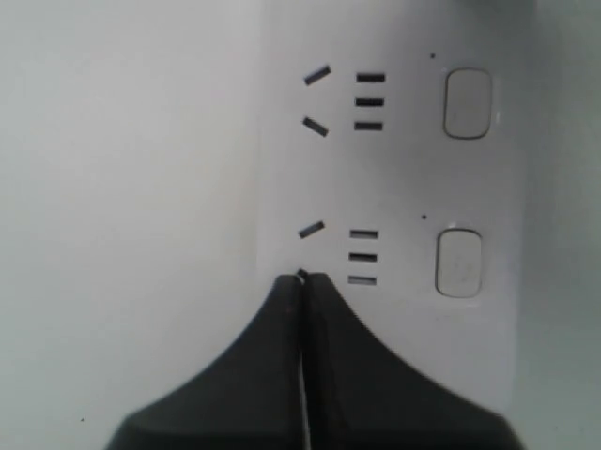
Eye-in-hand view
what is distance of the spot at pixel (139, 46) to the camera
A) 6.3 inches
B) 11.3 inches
A
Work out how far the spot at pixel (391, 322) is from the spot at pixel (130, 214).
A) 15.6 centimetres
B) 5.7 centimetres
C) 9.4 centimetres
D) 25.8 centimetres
C
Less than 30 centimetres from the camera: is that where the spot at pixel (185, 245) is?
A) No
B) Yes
B
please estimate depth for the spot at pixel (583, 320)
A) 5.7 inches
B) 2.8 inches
A
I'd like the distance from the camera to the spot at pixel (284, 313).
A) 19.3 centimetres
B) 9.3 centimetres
B
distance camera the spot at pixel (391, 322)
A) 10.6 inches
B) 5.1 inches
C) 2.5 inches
B
